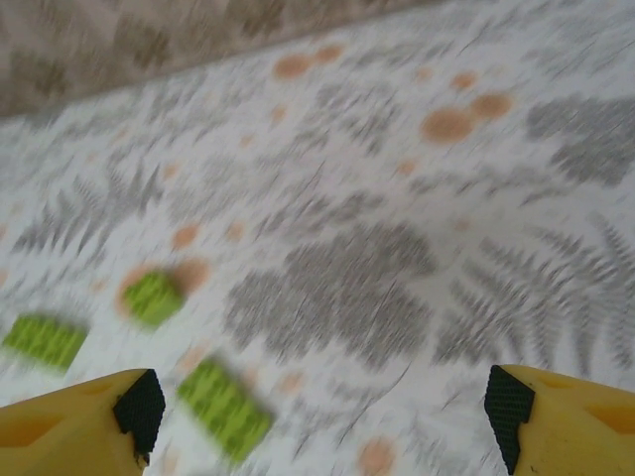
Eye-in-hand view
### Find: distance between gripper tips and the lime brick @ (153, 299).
Roughly 0.219 meters

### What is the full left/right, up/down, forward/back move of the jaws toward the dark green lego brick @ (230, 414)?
0.056 meters left, 0.130 meters down and 0.103 meters forward

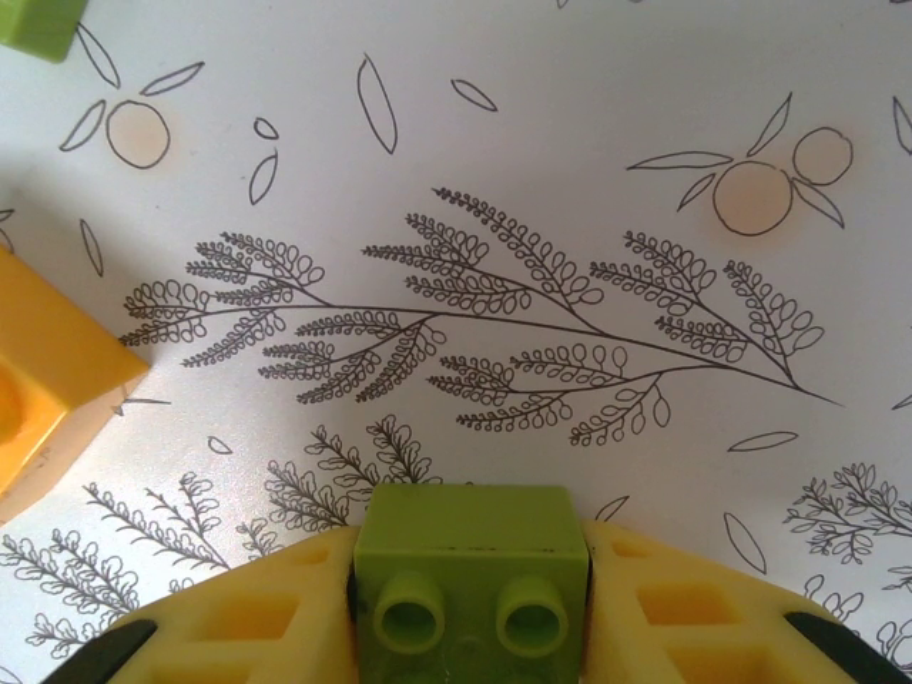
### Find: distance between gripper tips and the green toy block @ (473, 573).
Roughly 0.019 meters

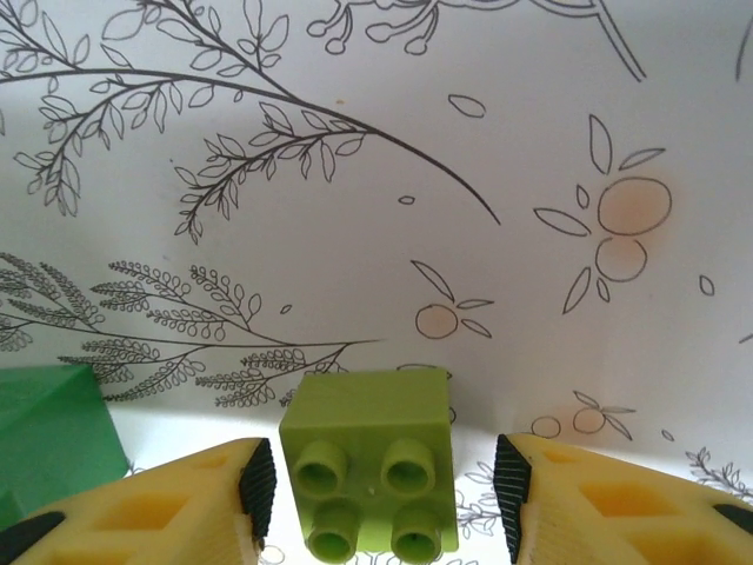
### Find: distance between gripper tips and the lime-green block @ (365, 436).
Roughly 0.012 meters

